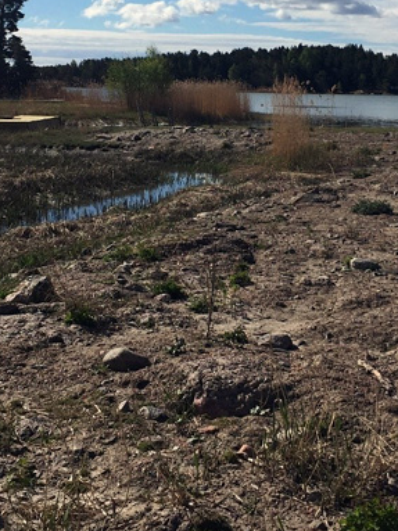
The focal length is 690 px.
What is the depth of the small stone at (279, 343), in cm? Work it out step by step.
Endpoints: (257, 342), (294, 342)
True size ≈ 26.7 cm
Size in pixels = 294 - 257 = 37 px
Distance = focal length * true size / size in pixels = 690 * 26.7 / 37 = 497.9 cm
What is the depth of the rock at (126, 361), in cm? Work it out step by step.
Endpoints: (101, 361), (149, 361)
True size ≈ 31.5 cm
Size in pixels = 149 - 101 = 48 px
Distance = focal length * true size / size in pixels = 690 * 31.5 / 48 = 452.8 cm
